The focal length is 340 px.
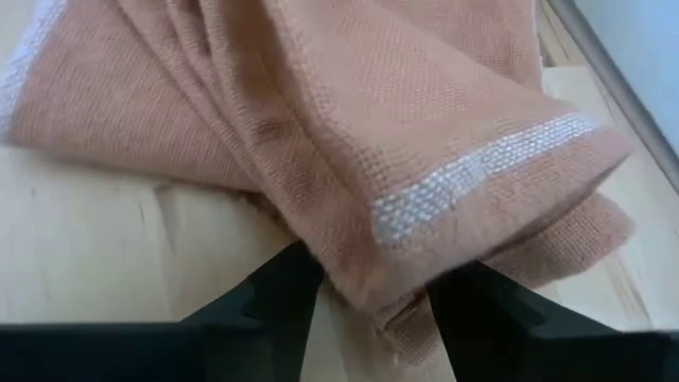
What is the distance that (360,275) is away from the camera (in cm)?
7.5

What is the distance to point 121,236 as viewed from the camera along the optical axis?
0.314ft

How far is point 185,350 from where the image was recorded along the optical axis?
0.116ft

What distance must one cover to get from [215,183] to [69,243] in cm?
4.1

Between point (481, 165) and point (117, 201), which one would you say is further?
point (117, 201)

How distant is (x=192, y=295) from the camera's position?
0.097 meters

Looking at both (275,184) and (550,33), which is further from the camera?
(550,33)

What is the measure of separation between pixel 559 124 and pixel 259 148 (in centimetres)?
7.3

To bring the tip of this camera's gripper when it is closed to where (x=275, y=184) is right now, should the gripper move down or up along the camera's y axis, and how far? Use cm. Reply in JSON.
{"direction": "up", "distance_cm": 2.1}

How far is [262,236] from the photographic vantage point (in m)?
0.107

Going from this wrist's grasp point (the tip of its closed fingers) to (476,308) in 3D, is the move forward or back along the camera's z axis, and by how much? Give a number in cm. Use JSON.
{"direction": "back", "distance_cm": 3.5}

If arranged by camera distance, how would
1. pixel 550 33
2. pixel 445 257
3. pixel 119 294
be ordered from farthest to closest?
pixel 550 33, pixel 119 294, pixel 445 257

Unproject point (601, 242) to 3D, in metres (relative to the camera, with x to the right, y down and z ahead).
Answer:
(0.079, 0.015, 0.105)

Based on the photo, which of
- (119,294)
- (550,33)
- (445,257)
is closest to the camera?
(445,257)

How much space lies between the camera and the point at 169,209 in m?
0.100

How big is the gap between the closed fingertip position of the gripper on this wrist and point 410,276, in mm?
42

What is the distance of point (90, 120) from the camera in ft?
0.290

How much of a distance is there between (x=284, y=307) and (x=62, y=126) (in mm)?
75

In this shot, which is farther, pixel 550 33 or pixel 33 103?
pixel 550 33

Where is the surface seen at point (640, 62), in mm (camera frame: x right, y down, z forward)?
(161, -71, 185)

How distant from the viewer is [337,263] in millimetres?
78

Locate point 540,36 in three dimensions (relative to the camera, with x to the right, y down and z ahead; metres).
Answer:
(0.101, -0.080, 0.174)

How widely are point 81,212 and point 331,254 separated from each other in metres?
0.071

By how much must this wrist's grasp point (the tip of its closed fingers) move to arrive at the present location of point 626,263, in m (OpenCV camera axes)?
(0.116, 0.013, 0.042)

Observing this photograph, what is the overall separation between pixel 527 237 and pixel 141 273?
0.113 meters

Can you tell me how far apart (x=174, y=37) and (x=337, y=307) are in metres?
0.094

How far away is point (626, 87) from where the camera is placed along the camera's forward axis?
0.184 m
